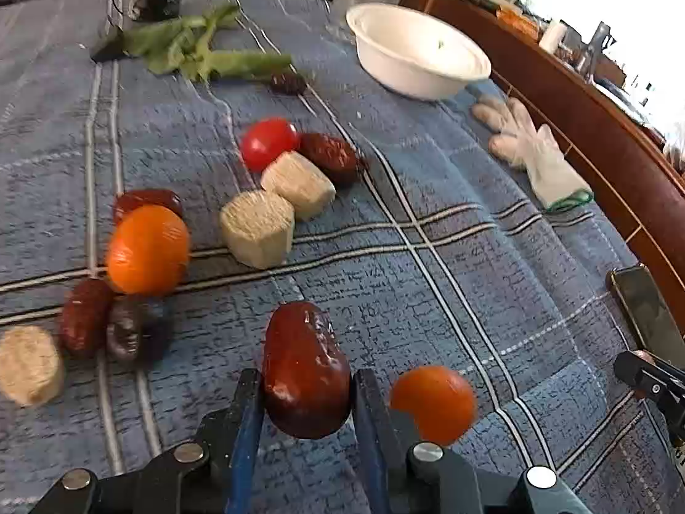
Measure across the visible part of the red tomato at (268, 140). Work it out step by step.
Actual size ≈ 3.1 cm
Edges: (243, 157), (292, 125)
Size in the image = √((292 − 243)² + (157 − 125)²) = 59 px
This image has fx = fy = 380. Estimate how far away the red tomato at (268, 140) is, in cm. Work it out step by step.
Depth = focal length × actual size ÷ size in the image = 380 × 3.1 ÷ 59 = 20.0 cm
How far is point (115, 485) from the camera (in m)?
0.07
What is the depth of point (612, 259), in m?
0.26
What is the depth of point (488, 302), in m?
0.19
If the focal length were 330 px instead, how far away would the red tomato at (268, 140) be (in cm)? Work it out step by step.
Depth = focal length × actual size ÷ size in the image = 330 × 3.1 ÷ 59 = 17.3 cm
